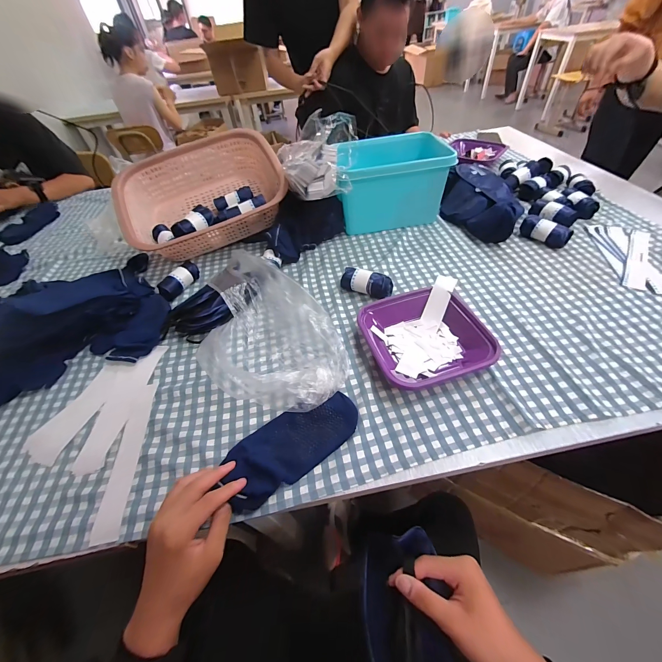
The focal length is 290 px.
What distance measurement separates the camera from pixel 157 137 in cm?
196.8

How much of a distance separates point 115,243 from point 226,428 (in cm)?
68.8

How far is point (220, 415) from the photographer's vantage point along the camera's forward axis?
0.446 metres

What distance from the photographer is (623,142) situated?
158.2cm

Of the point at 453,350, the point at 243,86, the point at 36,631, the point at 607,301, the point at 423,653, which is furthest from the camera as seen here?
the point at 243,86

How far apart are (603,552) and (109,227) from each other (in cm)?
145.5

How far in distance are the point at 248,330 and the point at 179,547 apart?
0.337m

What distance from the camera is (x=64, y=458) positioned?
1.376 feet

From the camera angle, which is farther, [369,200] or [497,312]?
[369,200]

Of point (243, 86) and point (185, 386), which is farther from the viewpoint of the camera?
point (243, 86)

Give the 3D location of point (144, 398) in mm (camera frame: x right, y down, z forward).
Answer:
(-297, 107, 468)

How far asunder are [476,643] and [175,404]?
461mm

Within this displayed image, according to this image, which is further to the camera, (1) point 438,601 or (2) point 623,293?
(2) point 623,293

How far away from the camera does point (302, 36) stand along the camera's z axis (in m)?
1.256

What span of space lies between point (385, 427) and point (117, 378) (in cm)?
44.9

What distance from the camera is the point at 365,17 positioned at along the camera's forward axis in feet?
3.317

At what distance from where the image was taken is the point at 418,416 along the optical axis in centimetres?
41.8

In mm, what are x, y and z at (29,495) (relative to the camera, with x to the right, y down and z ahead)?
(-400, 218, 390)

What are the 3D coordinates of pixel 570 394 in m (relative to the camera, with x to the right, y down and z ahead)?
(0.340, 0.090, 0.418)

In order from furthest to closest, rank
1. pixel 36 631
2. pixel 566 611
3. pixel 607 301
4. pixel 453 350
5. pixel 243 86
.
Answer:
pixel 243 86, pixel 566 611, pixel 36 631, pixel 607 301, pixel 453 350

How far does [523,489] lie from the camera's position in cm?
65.4

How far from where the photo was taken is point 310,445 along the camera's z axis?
39.9 cm

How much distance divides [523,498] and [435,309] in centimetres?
51.9
